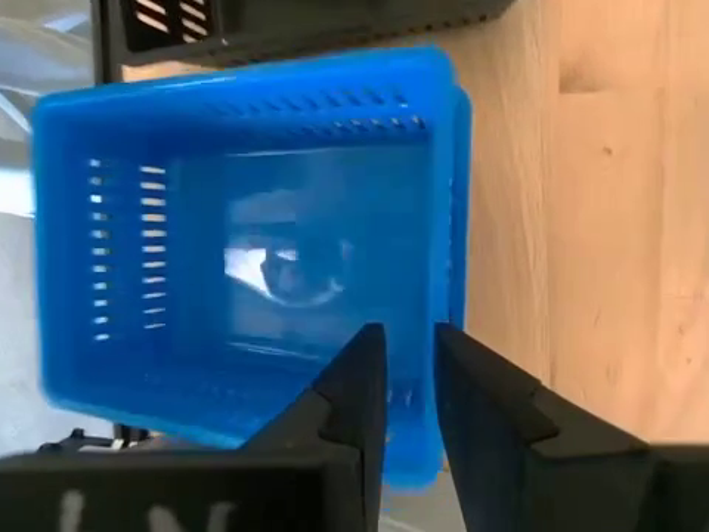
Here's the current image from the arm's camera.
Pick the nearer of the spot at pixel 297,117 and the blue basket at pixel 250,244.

The spot at pixel 297,117.

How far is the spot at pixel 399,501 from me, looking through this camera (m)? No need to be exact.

About 0.27 metres.

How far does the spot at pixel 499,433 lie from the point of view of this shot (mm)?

About 63 millimetres.

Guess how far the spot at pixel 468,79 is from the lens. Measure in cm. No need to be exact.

About 24 centimetres.

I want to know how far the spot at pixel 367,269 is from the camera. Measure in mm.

About 258 millimetres.

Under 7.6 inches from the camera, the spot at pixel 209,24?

No.

